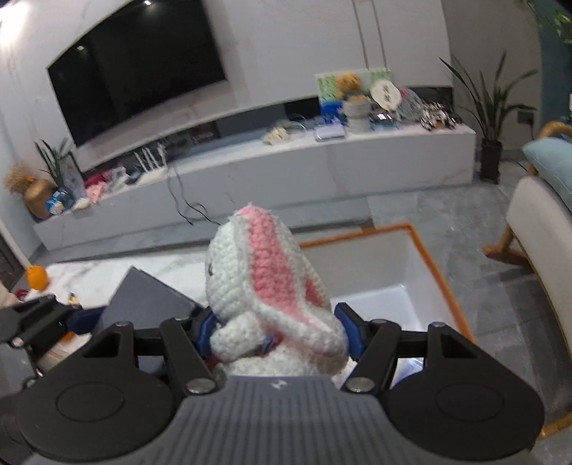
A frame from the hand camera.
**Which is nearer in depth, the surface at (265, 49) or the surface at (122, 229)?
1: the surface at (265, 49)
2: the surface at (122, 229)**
1: the surface at (265, 49)

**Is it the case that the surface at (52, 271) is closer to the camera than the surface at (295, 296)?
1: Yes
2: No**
2: No

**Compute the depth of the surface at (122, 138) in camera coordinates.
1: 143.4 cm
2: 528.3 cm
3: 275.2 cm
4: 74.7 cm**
1: 143.4 cm

